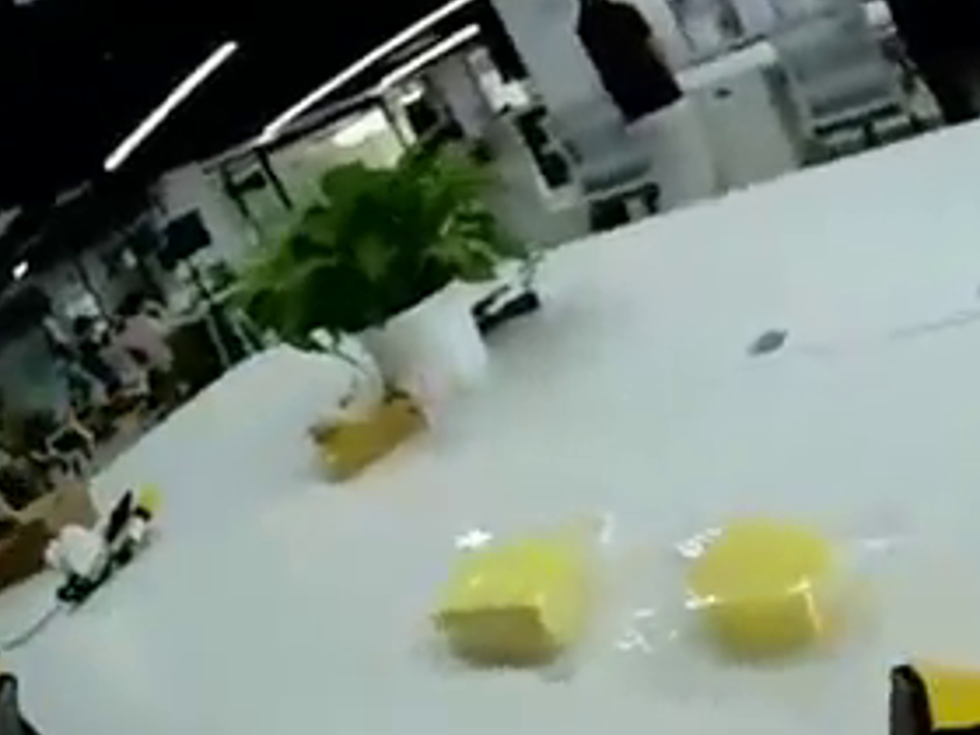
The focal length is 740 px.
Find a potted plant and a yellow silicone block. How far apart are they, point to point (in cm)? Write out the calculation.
Potted plant: at (365, 267), depth ≈ 81.6 cm
Yellow silicone block: at (512, 607), depth ≈ 43.1 cm
Offset across the image ≈ 28.6 cm
Depth offset = 81.6 - 43.1 = 38.5 cm
Total distance = √(offset across the image² + depth offset²) = √(28.6² + 38.5²) = 48.0 cm
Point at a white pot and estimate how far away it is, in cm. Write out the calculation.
Pixel: (428, 351)
Edges: (383, 379), (475, 328)
Size in the image = √((475 - 383)² + (379 - 328)²) = 105 px
True size ≈ 13.7 cm
Distance from the camera = focal length · true size / size in the image = 740 · 13.7 / 105 = 96.6 cm
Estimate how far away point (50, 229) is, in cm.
573.4
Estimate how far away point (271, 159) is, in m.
5.636
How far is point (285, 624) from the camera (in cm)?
62.5
